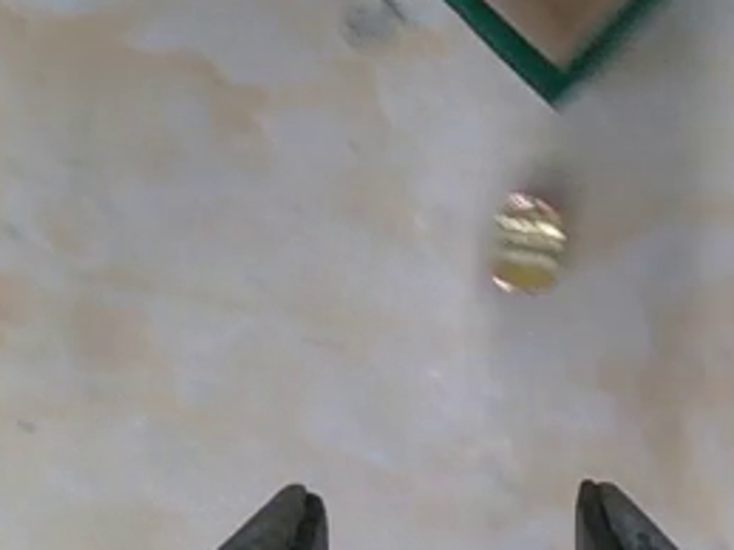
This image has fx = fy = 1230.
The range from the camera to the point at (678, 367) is 18.9 centimetres.
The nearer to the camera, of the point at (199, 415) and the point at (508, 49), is the point at (508, 49).
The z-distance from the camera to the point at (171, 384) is 21.7 centimetres.
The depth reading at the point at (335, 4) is 19.0 centimetres.
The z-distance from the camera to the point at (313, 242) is 20.2 centimetres.
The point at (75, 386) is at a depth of 22.3 centimetres.
